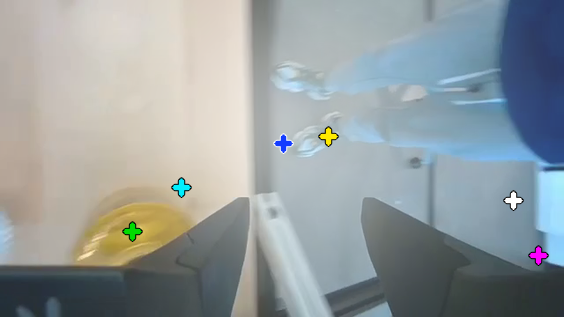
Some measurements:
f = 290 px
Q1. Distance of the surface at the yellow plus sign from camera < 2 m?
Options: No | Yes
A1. Yes

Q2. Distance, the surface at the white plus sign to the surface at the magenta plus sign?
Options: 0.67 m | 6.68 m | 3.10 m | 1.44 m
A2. 0.67 m

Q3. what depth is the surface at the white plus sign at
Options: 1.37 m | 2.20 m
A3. 2.20 m

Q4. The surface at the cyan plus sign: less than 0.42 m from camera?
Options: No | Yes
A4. Yes

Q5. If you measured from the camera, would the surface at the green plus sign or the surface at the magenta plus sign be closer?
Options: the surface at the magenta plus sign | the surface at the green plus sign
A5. the surface at the green plus sign

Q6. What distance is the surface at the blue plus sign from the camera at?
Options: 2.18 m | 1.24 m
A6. 1.24 m

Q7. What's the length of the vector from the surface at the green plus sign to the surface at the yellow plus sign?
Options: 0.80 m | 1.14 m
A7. 1.14 m

